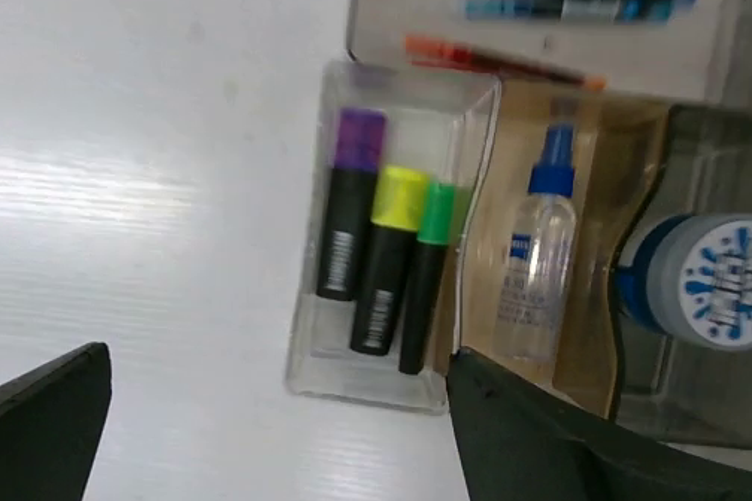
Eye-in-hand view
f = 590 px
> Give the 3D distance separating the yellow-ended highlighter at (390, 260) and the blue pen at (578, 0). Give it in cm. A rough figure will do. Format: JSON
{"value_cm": 17}
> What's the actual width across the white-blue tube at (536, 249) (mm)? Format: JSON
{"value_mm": 31}
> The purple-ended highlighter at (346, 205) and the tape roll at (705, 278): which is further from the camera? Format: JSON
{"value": "purple-ended highlighter"}
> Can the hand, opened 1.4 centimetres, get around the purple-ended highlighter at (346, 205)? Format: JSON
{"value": false}
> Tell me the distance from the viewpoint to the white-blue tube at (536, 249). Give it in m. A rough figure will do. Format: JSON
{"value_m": 0.31}
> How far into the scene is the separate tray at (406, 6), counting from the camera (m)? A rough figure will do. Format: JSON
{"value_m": 0.32}
